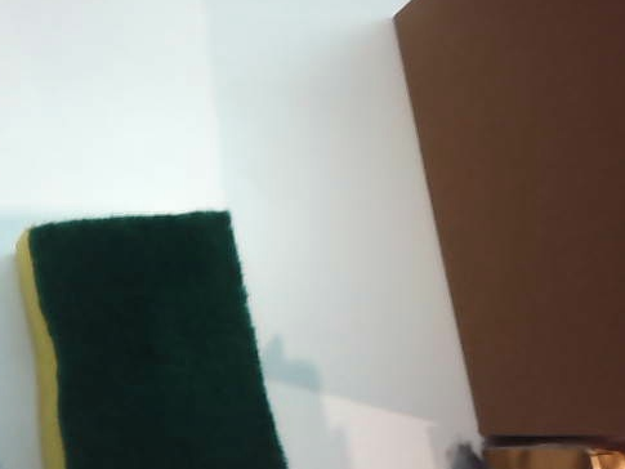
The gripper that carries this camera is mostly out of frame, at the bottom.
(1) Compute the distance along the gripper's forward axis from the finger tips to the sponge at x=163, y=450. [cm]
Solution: 5.6 cm
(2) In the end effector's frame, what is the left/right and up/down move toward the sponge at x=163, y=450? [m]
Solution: left by 0.026 m, down by 0.061 m
